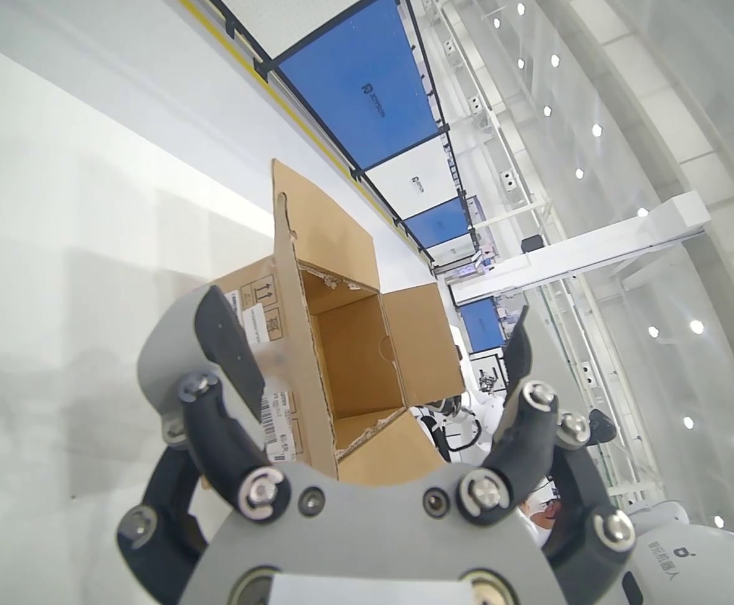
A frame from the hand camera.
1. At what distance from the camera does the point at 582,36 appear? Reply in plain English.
Maybe 13.8 feet.
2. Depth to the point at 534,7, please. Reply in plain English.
15.4 feet.
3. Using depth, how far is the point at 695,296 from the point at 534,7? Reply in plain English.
Just about 18.7 feet.
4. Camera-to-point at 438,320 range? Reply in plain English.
Depth: 2.0 feet.
